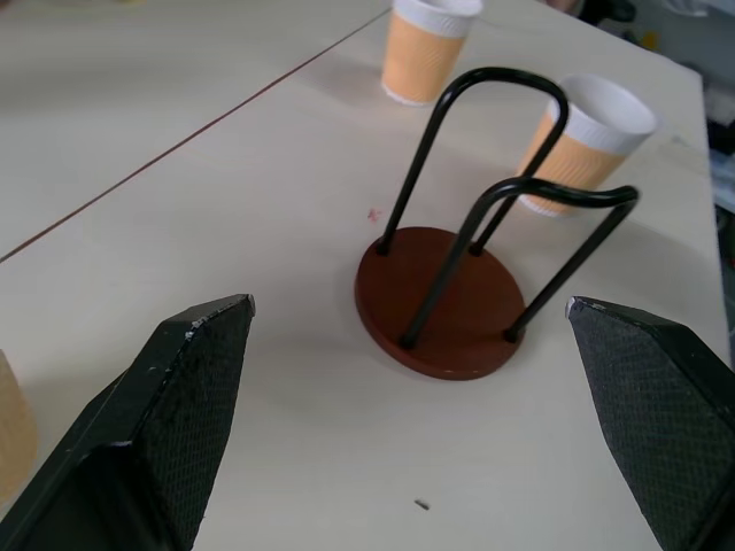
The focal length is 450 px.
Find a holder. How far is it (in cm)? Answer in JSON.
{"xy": [457, 326], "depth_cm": 25.6}
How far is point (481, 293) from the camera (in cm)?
27.6
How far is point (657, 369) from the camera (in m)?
0.074
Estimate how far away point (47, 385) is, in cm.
19.7
